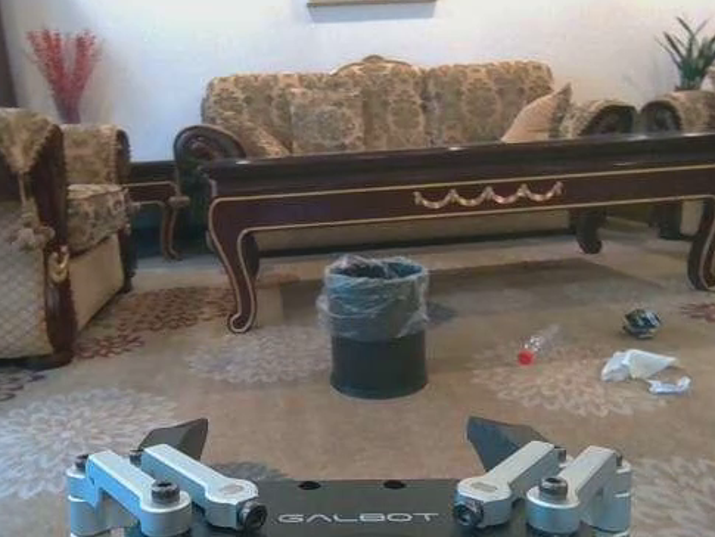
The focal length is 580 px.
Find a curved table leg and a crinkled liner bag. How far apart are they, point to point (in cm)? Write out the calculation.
Curved table leg: at (590, 222), depth: about 255.2 cm
Crinkled liner bag: at (373, 300), depth: about 122.2 cm
Gap in the image plane: about 115.8 cm
Depth gap = 255.2 - 122.2 = 133.0 cm
Straight-line distance = sqrt(gap in the image plane^2 + depth gap^2) = sqrt(115.8^2 + 133.0^2) = 176.3 cm
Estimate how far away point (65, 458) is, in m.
1.05
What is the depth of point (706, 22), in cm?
373.0
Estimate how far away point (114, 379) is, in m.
1.48
